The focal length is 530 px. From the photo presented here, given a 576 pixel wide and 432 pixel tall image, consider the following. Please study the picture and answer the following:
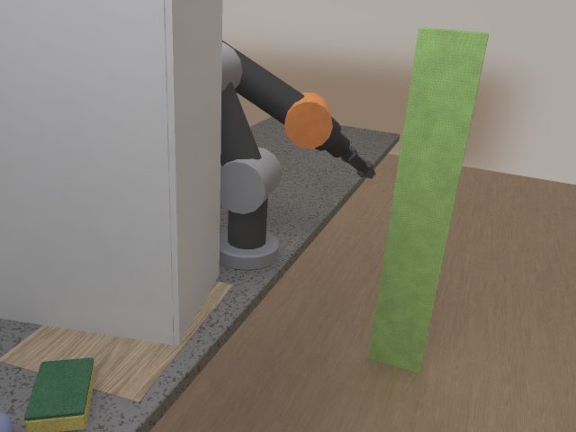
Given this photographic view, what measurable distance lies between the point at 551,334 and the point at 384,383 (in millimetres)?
958

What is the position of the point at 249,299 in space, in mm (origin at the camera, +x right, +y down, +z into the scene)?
(-71, 153, 971)

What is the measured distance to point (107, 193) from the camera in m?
0.747

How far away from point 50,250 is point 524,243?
326.5cm

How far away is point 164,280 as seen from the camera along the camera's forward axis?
789mm

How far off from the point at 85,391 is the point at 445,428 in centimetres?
158.5

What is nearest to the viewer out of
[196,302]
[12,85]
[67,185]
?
[12,85]

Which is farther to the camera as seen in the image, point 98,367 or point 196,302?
point 196,302

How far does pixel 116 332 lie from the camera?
842 millimetres

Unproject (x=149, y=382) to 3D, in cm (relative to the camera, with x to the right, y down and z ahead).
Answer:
(-19.7, 23.8, 75.2)

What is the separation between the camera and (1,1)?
0.665 metres

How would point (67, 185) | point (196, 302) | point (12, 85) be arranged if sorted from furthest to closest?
1. point (196, 302)
2. point (67, 185)
3. point (12, 85)

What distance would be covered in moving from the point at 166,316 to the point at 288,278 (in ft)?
6.697

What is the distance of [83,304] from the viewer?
0.831 metres

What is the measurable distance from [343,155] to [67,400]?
78.6 cm

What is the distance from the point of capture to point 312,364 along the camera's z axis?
7.206ft

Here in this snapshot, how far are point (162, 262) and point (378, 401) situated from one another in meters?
1.499

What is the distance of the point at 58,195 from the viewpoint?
0.761m

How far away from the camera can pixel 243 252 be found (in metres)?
1.065

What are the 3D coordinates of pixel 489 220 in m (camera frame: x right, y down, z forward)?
(1.437, 0.035, 3.765)

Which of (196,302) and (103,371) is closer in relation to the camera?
(103,371)

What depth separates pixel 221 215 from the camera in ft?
4.313
